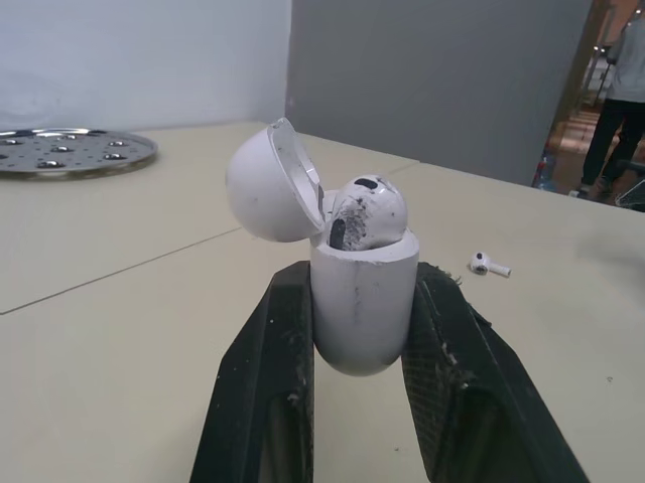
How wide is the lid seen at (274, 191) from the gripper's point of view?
Approximately 18 millimetres

